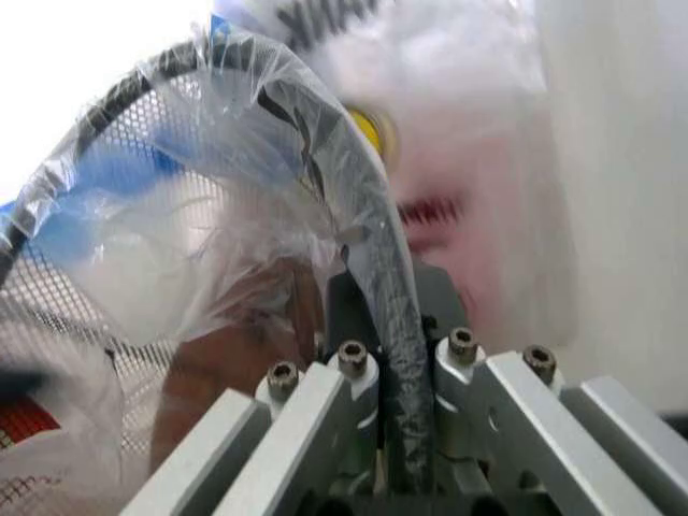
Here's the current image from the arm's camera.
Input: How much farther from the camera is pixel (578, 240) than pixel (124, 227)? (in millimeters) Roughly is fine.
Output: 120 mm
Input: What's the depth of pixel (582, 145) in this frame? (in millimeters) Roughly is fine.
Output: 277 mm
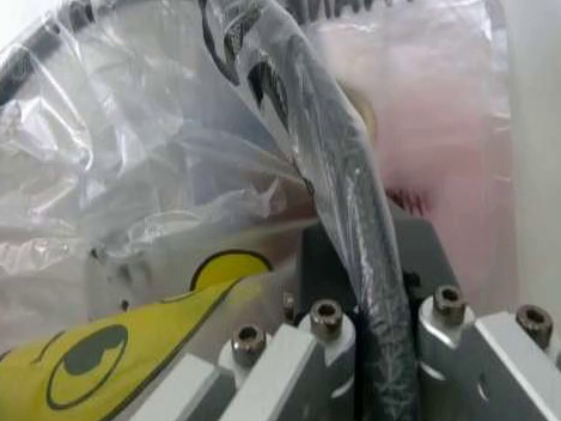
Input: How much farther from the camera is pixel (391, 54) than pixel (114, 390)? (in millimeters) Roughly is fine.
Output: 188 mm
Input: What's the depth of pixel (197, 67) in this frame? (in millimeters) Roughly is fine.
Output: 142 mm
